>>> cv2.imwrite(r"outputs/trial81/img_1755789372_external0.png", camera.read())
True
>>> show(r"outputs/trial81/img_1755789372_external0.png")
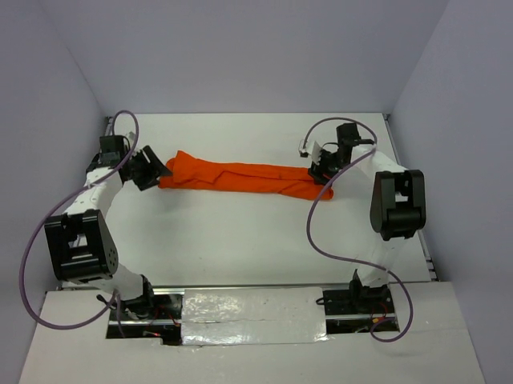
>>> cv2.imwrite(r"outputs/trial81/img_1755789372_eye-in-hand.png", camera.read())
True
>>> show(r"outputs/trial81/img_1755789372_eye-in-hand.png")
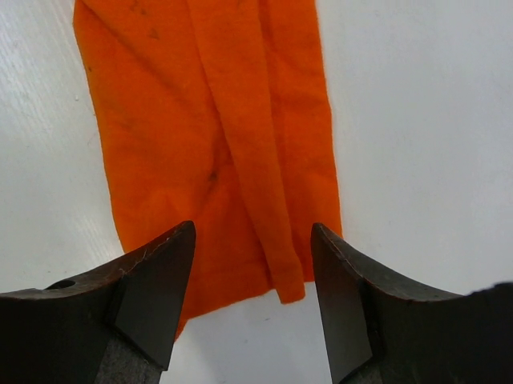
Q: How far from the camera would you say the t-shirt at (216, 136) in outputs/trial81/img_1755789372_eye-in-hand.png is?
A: 16.2cm
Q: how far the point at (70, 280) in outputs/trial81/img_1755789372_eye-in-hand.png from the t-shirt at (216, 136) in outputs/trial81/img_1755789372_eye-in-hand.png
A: 10.0cm
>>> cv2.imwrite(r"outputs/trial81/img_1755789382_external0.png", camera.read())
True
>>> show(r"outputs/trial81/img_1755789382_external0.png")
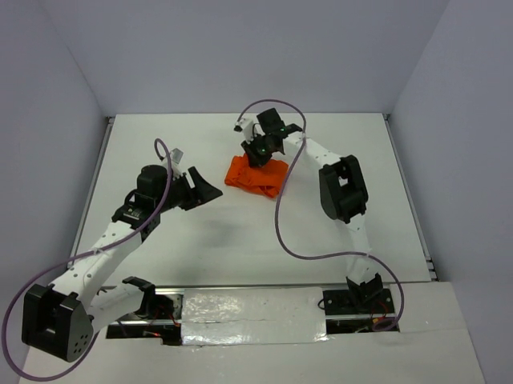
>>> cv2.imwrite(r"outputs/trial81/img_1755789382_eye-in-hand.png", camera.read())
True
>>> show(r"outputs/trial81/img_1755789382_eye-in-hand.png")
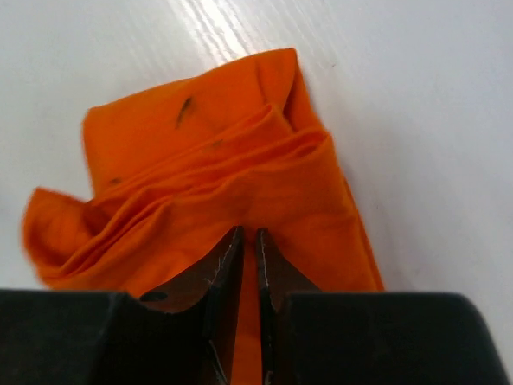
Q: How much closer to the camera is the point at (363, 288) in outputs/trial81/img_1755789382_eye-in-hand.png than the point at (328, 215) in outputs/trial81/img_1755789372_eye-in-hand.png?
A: 4.9cm
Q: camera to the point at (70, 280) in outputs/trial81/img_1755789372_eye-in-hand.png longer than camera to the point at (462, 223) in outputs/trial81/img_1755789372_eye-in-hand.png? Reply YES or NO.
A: NO
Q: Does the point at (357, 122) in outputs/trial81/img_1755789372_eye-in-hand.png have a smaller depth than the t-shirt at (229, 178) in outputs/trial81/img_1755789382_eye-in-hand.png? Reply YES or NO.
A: NO
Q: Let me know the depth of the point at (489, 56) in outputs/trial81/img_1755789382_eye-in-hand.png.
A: 16.2cm
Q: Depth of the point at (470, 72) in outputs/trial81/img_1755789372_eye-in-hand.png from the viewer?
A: 19.3cm
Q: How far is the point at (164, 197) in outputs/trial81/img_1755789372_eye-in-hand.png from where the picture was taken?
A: 17.5cm
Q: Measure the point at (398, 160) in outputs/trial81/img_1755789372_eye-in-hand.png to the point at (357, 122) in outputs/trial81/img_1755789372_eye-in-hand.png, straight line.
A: 3.8cm
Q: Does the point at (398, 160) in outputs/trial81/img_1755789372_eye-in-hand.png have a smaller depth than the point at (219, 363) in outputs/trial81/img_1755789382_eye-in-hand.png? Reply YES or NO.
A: NO
